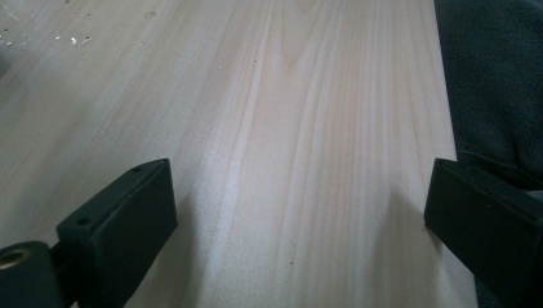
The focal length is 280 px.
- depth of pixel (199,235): 100 mm
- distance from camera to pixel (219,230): 101 mm
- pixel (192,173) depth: 111 mm
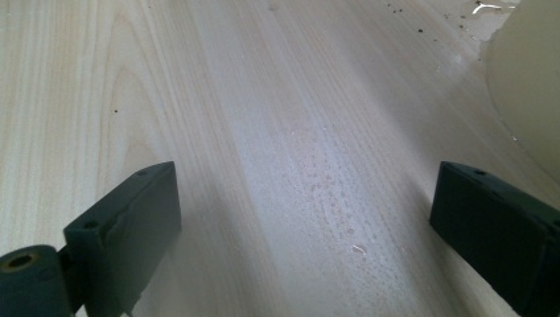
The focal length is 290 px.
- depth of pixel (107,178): 108 mm
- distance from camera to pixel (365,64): 135 mm
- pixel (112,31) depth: 148 mm
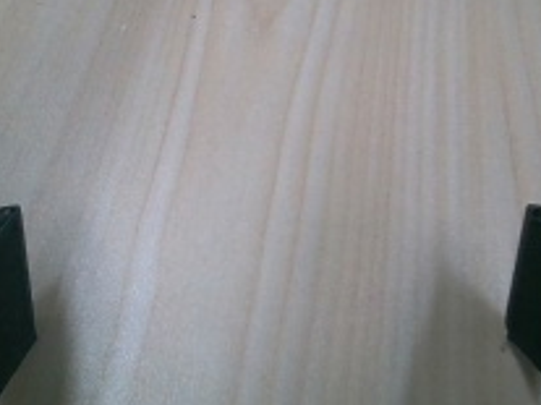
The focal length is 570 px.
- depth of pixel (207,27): 137 mm
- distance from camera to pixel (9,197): 111 mm
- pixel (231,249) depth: 111 mm
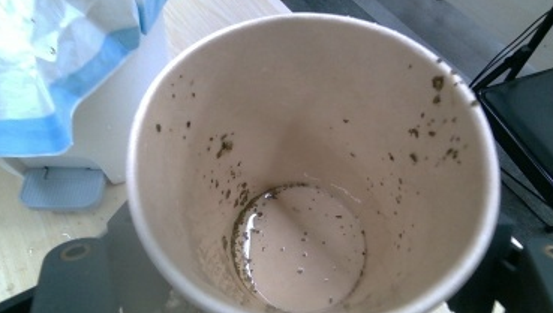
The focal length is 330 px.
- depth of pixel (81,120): 224 mm
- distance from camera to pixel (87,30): 157 mm
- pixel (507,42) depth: 1289 mm
